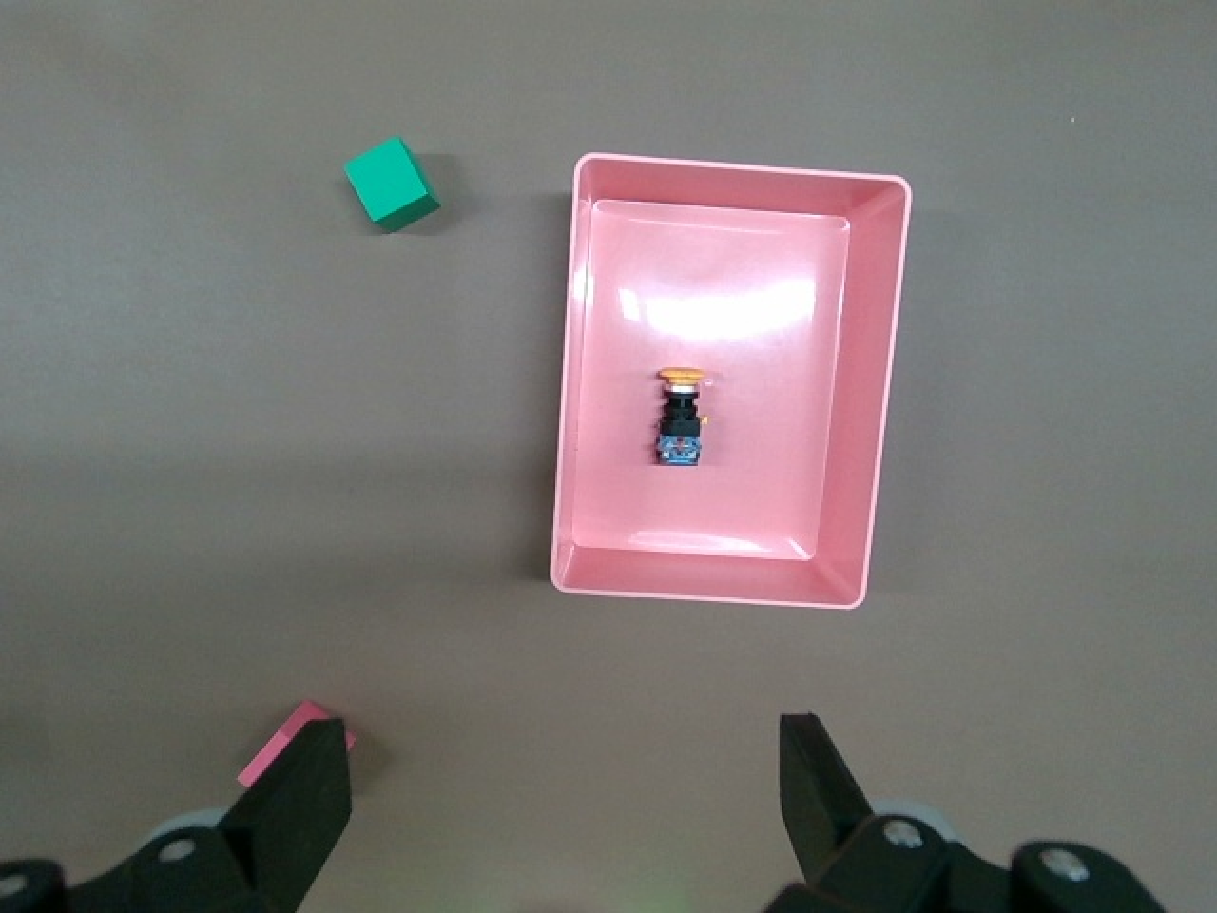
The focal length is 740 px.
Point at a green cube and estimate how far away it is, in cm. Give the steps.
Pixel: (390, 185)
Endpoints: (361, 202), (421, 170)
Size in the image = sqrt((421 - 361)^2 + (202 - 170)^2) = 68 px
Physical size: about 5.3 cm
Depth = focal length * physical size / size in the image = 740 * 5.3 / 68 = 57.7 cm
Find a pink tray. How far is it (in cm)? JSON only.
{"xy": [750, 274], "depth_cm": 62.3}
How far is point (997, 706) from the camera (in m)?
0.678
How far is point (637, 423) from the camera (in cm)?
64.1
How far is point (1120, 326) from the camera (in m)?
0.630
